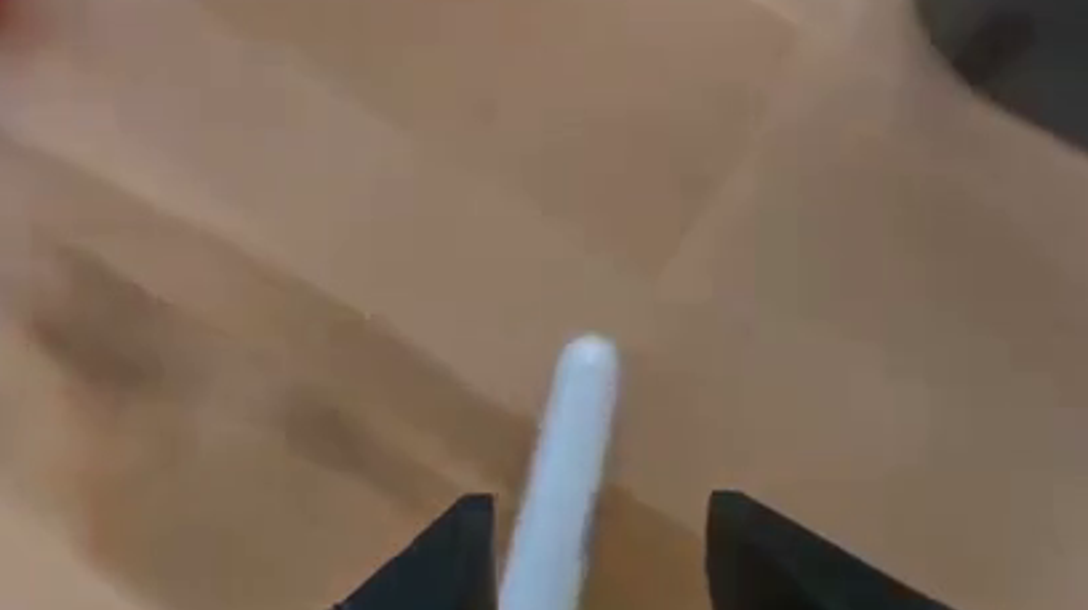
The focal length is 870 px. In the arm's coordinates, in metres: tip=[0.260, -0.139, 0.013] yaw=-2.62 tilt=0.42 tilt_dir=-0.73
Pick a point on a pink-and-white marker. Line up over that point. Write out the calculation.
Pink-and-white marker: at (556, 531)
Where the gripper would land: (628, 518)
Gap right in the image ≈ -0.011 m
Gap up in the image ≈ -0.002 m
Image right, in the arm's axes = (cos(yaw), sin(yaw)) = (cos(-2.62), sin(-2.62)) = (-0.867, -0.498)
Image up, in the arm's axes = (-sin(yaw), cos(yaw)) = (0.498, -0.867)
Move = gap right * image right + gap up * image up = -0.011 * (-0.867, -0.498) + (-0.002) * (0.498, -0.867) = (0.009, 0.007) m
Target = tip + move = (0.260, -0.139) + (0.009, 0.007) = (0.269, -0.132) m
Distance to move = sqrt(0.009^2 + 0.007^2) = 0.011 m
Already lined up (within 0.02 m)? 0.011 < 0.02, so yes
